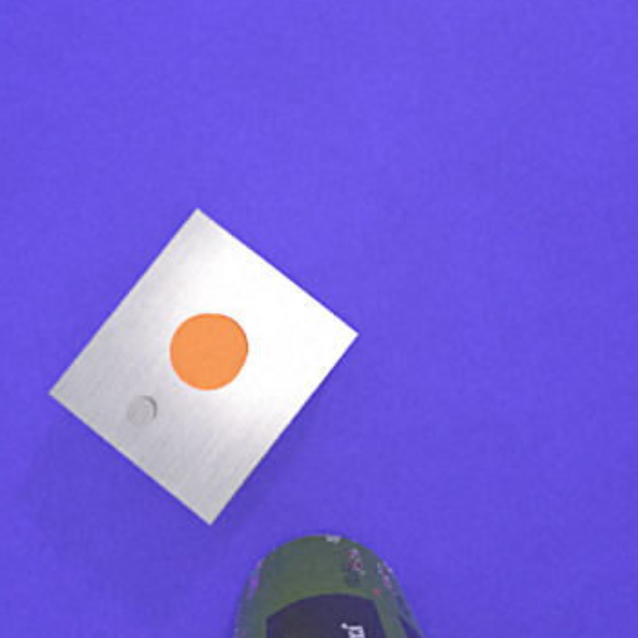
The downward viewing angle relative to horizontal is 86°.
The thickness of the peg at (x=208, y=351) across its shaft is 28 mm.
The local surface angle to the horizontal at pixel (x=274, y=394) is 0°.
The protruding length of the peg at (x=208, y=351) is 23 mm.
